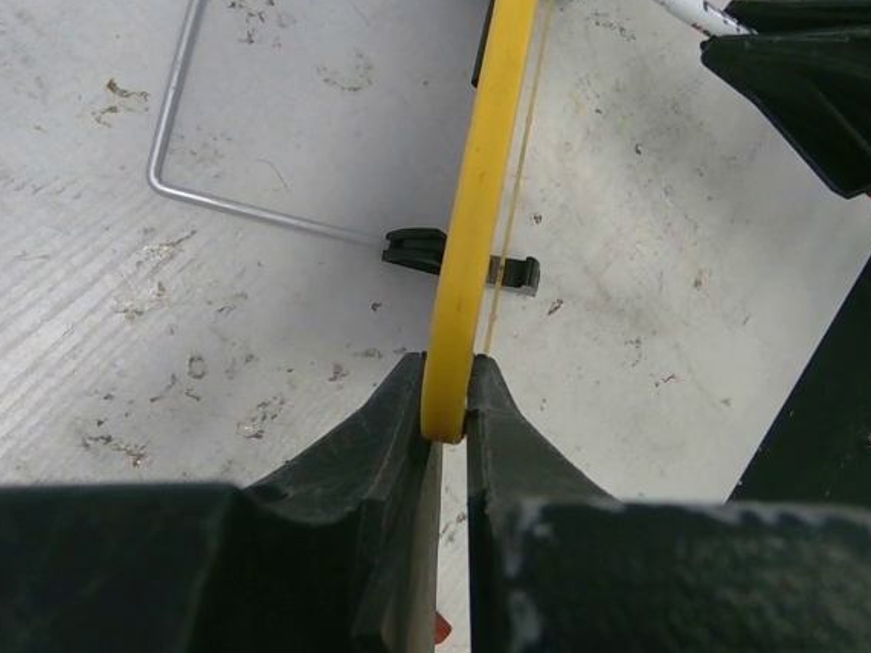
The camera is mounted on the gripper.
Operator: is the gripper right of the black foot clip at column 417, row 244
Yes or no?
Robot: yes
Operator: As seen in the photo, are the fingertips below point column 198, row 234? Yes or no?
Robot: Yes.
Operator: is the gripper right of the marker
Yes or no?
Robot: no
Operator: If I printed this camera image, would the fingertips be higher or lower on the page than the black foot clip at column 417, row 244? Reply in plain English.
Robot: In the camera image, the fingertips appear lower than the black foot clip at column 417, row 244.
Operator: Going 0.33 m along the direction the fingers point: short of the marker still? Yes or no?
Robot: no
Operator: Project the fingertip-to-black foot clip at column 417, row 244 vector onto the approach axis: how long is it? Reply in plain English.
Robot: In the gripper's forward direction, the gap from the tips to the black foot clip at column 417, row 244 measures 0.118 m.
